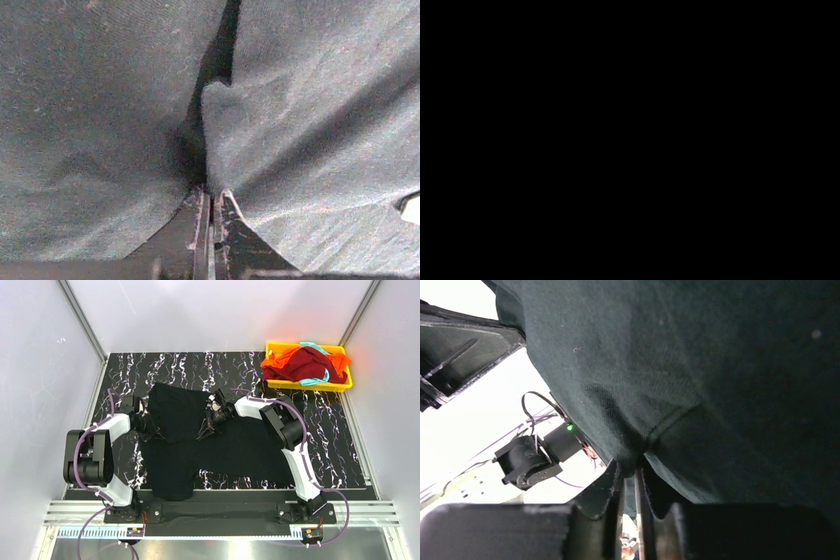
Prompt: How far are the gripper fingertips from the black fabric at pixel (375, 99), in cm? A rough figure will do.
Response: approximately 8 cm

